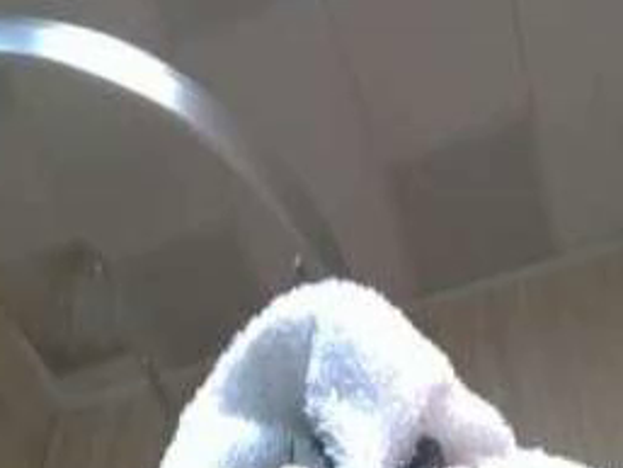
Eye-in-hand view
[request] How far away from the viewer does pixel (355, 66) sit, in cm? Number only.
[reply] 147.5
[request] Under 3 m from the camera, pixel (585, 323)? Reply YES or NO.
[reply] YES
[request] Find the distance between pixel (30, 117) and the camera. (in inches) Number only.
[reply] 60.8
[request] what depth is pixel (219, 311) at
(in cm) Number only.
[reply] 175.3
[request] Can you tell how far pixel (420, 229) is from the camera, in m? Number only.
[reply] 1.644
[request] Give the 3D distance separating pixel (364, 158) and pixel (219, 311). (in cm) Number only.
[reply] 43.2
